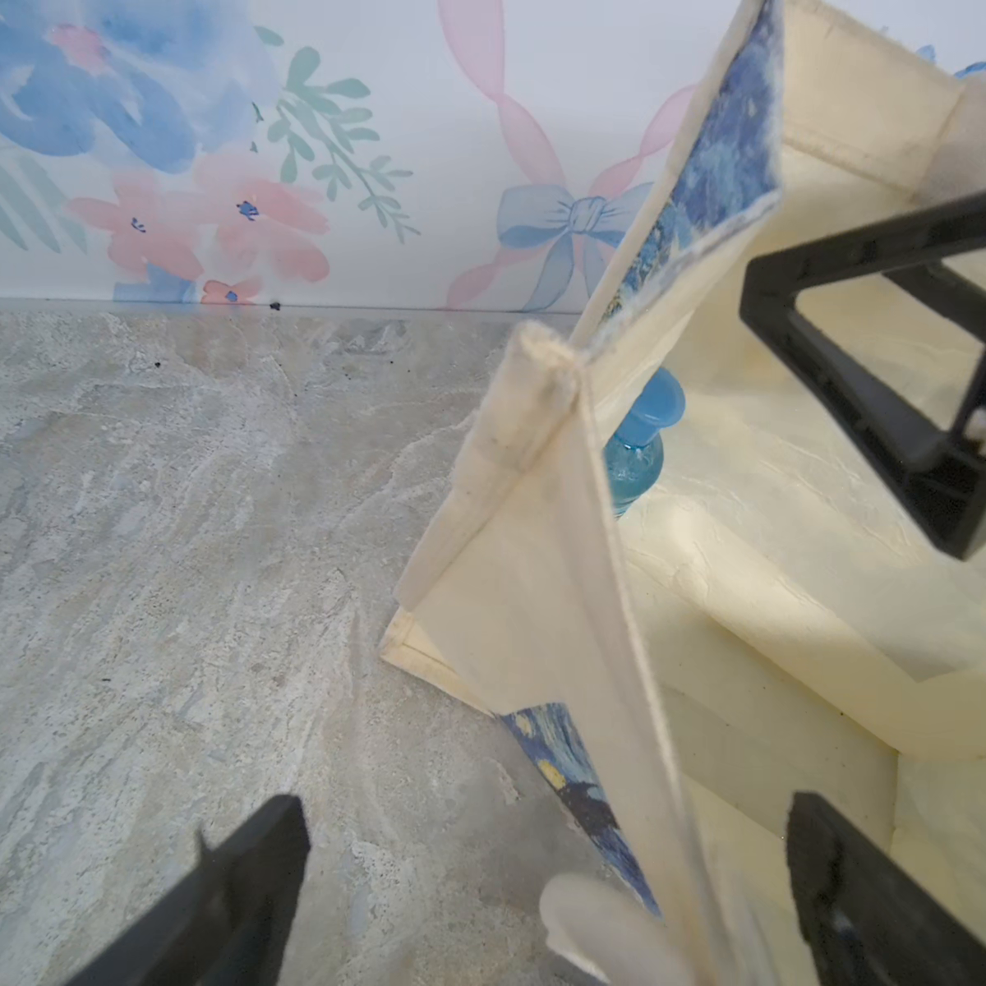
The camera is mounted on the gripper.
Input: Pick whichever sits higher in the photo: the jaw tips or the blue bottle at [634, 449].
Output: the blue bottle at [634, 449]
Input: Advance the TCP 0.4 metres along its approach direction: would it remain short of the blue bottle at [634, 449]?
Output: no
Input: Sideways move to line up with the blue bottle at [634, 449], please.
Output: right by 3.9 centimetres
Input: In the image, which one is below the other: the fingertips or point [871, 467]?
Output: the fingertips
